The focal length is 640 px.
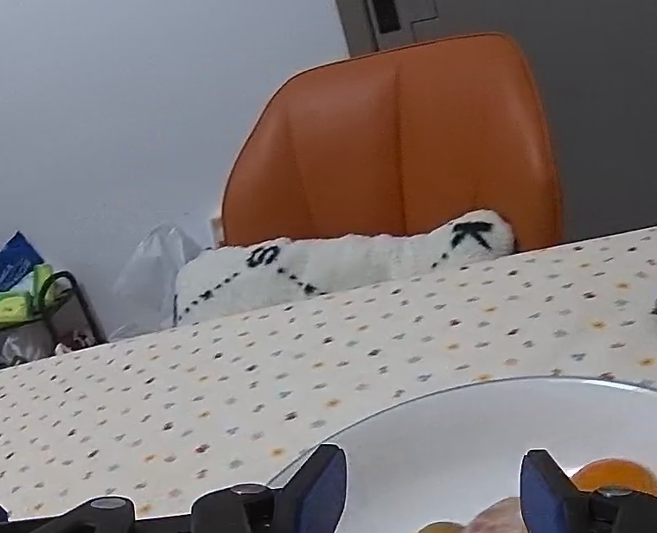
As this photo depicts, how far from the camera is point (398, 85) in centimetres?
81.5

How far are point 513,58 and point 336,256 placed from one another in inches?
12.13

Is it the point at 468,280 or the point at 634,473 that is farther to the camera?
the point at 468,280

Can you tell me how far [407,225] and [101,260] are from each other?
138.5 centimetres

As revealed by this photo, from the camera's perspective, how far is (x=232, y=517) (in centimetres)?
8.7

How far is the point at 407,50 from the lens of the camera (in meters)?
0.832

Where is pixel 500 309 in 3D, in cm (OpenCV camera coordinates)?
(11.2, 2.8, 41.1)

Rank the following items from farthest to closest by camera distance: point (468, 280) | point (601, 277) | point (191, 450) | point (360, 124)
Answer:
point (360, 124) → point (468, 280) → point (601, 277) → point (191, 450)

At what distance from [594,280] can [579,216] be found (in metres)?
1.405

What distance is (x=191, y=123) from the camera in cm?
175.0

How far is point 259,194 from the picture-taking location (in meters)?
0.874

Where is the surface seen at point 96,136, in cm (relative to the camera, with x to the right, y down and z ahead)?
(-69.2, -38.3, 179.8)

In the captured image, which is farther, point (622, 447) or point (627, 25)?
point (627, 25)

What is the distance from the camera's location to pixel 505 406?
26.1 centimetres

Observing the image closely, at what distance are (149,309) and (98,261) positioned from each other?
0.373 m

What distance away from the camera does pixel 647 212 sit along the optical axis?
5.442ft

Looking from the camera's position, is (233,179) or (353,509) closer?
(353,509)

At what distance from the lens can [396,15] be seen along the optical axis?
1.561m

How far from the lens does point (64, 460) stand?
1.313 feet

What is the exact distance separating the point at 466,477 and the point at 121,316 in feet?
6.245

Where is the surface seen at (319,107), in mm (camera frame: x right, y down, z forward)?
(-16, -215, 861)

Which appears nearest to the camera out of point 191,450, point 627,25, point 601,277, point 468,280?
point 191,450

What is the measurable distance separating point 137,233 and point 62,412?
4.902 feet
